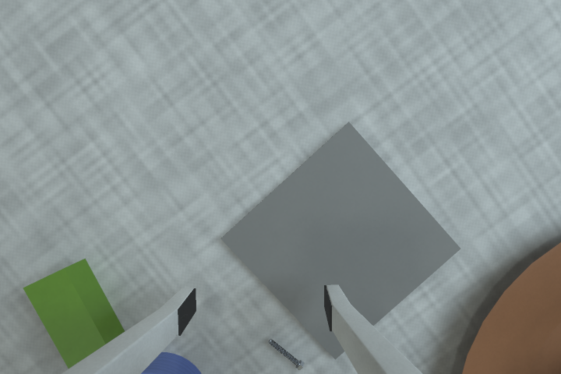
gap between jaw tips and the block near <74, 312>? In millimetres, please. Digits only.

95

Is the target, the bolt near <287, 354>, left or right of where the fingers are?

right

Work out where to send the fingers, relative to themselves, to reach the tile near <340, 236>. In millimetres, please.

right by 41 / up by 24 / forward by 25

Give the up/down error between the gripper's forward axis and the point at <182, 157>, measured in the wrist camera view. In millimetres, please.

up by 66

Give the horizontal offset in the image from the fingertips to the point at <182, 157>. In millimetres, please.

left by 44

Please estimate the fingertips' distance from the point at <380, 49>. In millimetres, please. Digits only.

141

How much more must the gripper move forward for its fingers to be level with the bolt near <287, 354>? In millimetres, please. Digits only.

25

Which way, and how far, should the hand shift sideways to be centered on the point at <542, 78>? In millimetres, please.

right by 151

